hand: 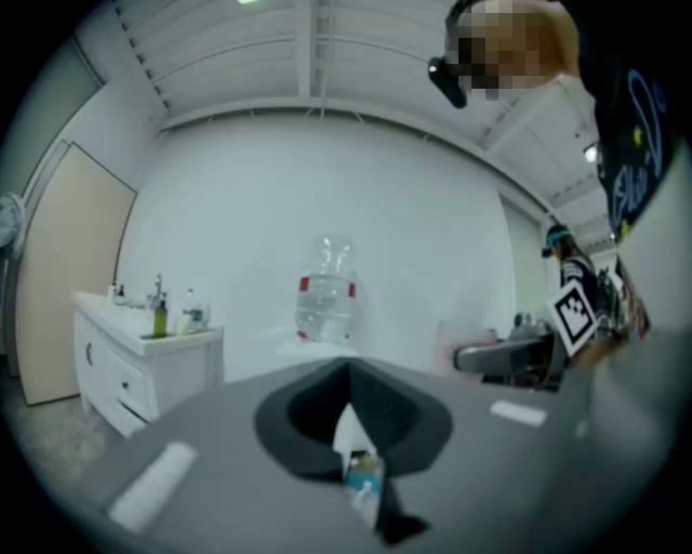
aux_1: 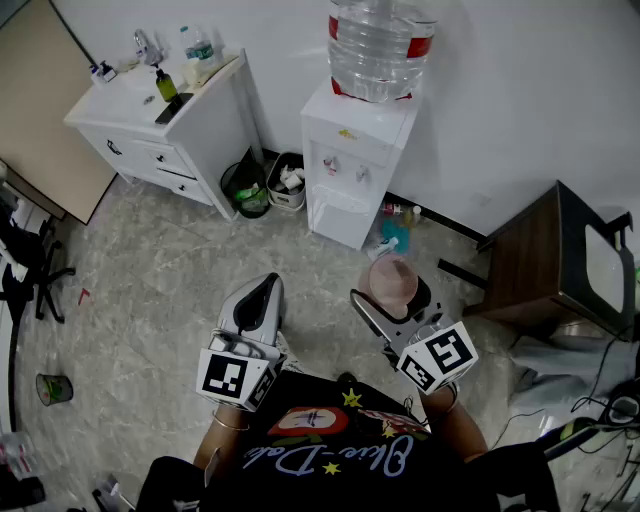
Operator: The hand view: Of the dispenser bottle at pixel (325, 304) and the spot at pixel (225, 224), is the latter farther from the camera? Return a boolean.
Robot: true
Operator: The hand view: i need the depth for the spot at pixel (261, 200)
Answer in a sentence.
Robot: The distance between the lens and the spot at pixel (261, 200) is 925 millimeters.
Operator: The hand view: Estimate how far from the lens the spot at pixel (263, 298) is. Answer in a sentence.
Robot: The distance from the camera to the spot at pixel (263, 298) is 810 millimeters.
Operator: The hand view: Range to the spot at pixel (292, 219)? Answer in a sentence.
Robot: The spot at pixel (292, 219) is at a depth of 937 millimeters.
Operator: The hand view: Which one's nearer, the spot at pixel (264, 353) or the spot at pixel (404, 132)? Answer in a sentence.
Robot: Measured from the camera, the closer of the spot at pixel (264, 353) and the spot at pixel (404, 132) is the spot at pixel (264, 353).
